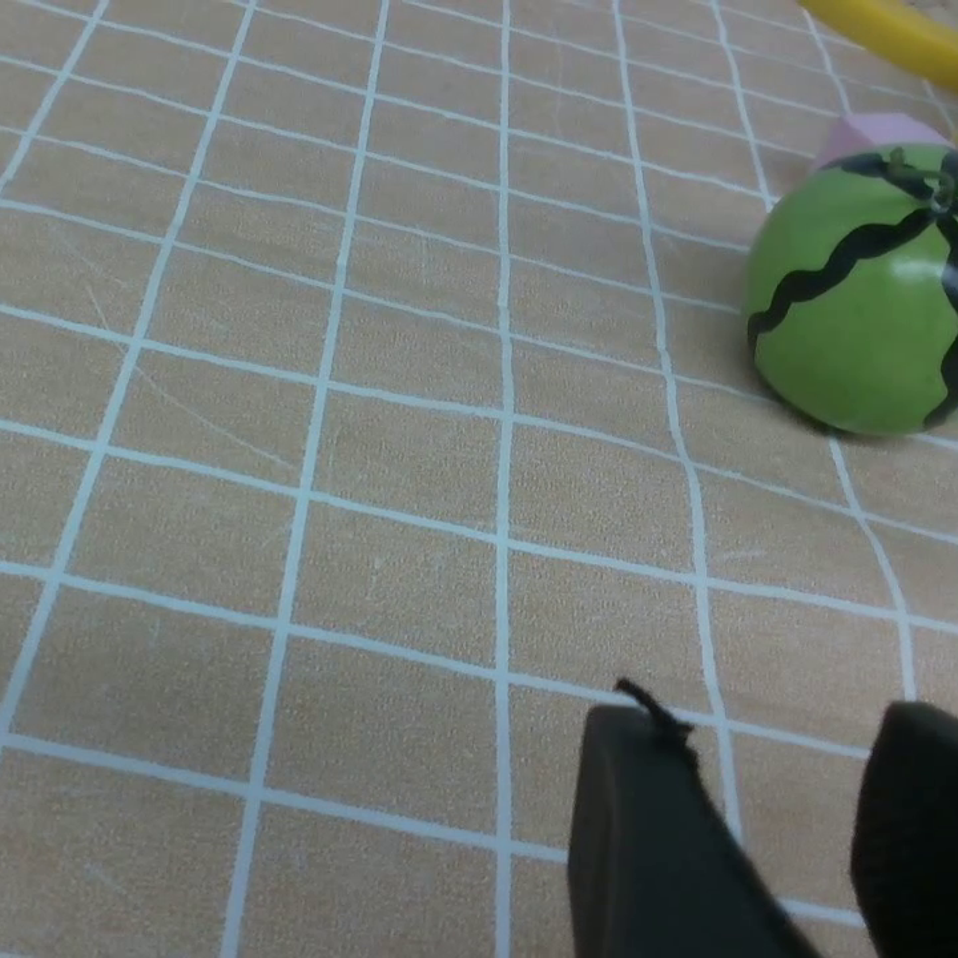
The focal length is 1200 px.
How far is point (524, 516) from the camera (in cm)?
28.6
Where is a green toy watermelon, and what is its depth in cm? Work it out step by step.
Position in the image: (901, 288)
Edges: (861, 153), (938, 423)
Size in pixels = sqrt((938 - 861)^2 + (423 - 153)^2) = 281 px
Physical size ≈ 7.1 cm
Distance = focal length * physical size / size in pixels = 1200 * 7.1 / 281 = 30.3 cm
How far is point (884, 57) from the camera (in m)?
0.545
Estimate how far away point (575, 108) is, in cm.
44.2
